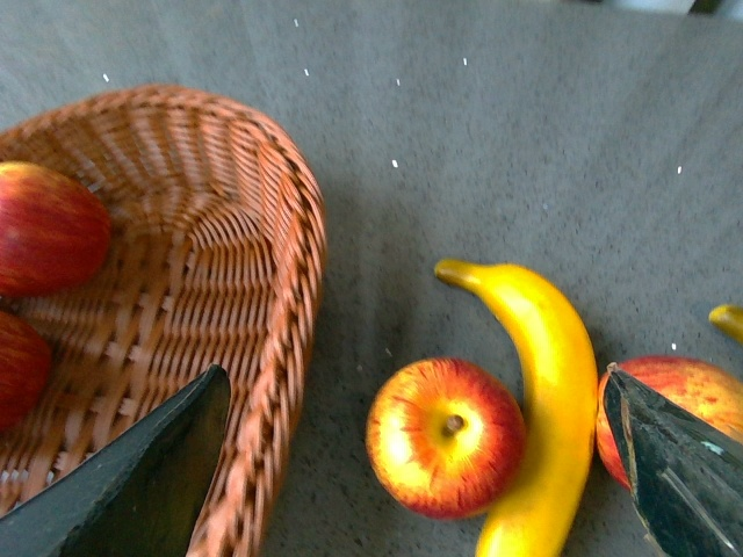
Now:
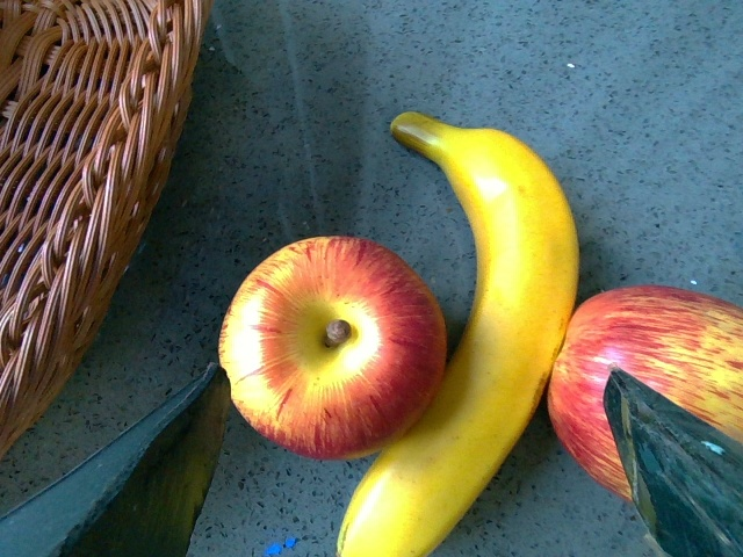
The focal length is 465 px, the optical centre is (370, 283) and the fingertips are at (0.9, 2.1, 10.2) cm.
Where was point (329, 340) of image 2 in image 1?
[449, 430]
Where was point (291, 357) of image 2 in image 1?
[431, 446]
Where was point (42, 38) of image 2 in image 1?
[181, 249]
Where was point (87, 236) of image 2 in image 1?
[289, 385]
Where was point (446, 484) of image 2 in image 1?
[546, 523]
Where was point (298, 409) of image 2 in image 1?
[444, 479]
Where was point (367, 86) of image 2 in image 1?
[408, 244]
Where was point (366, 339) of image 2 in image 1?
[474, 425]
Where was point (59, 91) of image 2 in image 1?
[199, 284]
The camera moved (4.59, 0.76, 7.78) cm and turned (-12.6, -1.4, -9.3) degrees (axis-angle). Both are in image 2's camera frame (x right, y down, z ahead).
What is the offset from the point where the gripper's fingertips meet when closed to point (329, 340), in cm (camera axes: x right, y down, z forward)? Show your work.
In image 1: (449, 430)
Lens distortion: small
Without the rotation = (449, 430) rotated by (12.6, 1.4, 9.3) degrees = (441, 335)
Shift in x = 441 - 329 = 112 px
Pixels from centre = 441 - 370 = 71 px
Depth = (focal length * move right - pixels from centre * move ahead) / shift = (465 * 4.59 - 71 * 7.78) / 112 = (2134.35 - 552.38) / 112 = 1581.97 / 112 = 14.1 cm
Right of the camera = (x - centre x) * depth / focal length = (329 - 370) * 14.1 / 465 = -1.2 cm
Down from the camera = (y - centre y) * depth / focal length = (340 - 283) * 14.1 / 465 = 1.7 cm
Offset = (right, down, depth) - fingertips = (-1.2, 1.7, 14.1) - (0.9, 2.1, 10.2) = (-2.1, -0.4, 3.9) cm
Between the fingers? no
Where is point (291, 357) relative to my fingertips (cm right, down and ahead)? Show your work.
In image 1: (431, 446)
Lens distortion: small
Without the rotation = (431, 446) rotated by (12.6, 1.4, 9.3) degrees = (421, 347)
Shift in x = 421 - 291 = 130 px
Pixels from centre = 421 - 370 = 51 px
Depth = (focal length * move right - pixels from centre * move ahead) / shift = (465 * 4.59 - 51 * 7.78) / 130 = (2134.35 - 396.78) / 130 = 1737.57 / 130 = 13.4 cm
Right of the camera = (x - centre x) * depth / focal length = (291 - 370) * 13.4 / 465 = -2.3 cm
Down from the camera = (y - centre y) * depth / focal length = (357 - 283) * 13.4 / 465 = 2.1 cm
Offset = (right, down, depth) - fingertips = (-2.3, 2.1, 13.4) - (0.9, 2.1, 10.2) = (-3.2, 0.0, 3.2) cm
Between the fingers? no
